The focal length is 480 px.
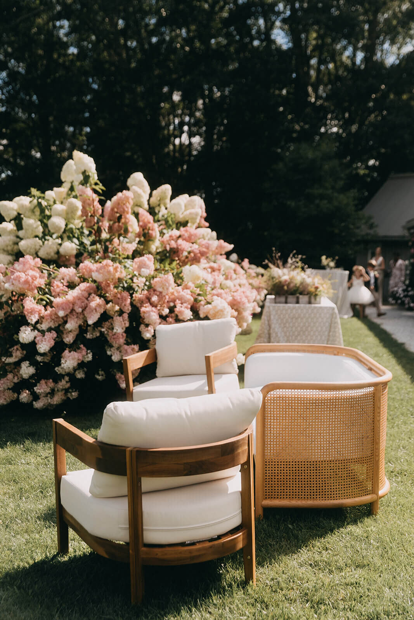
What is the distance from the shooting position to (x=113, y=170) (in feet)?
63.8

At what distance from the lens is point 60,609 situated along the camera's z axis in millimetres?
2174

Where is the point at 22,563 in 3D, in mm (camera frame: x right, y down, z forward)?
(-976, 1343, 2533)

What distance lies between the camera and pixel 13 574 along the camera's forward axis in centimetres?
244

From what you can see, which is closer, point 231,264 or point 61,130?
point 231,264

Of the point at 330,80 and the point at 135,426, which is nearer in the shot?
the point at 135,426

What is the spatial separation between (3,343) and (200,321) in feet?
6.72

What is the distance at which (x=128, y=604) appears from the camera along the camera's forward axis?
2203 mm

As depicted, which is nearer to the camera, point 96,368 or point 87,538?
point 87,538

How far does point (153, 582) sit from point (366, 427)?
1.49m

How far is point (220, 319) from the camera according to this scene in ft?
15.5

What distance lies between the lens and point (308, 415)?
112 inches

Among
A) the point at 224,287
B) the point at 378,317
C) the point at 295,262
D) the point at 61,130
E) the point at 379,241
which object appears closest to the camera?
the point at 224,287

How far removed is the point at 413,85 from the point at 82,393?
19199mm

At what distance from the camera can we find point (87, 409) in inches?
207

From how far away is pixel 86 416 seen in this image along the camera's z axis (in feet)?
16.5

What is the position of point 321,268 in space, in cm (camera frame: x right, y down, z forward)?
(439, -159, 1841)

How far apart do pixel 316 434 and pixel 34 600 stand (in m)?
1.70

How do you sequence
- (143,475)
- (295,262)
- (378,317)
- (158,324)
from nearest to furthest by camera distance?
(143,475) → (158,324) → (295,262) → (378,317)

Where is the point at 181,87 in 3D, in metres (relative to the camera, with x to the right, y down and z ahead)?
(-0.99, -8.71, 18.69)

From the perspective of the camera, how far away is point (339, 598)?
2242 mm

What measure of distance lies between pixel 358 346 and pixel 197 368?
16.0 ft

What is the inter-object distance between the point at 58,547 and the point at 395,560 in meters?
1.81
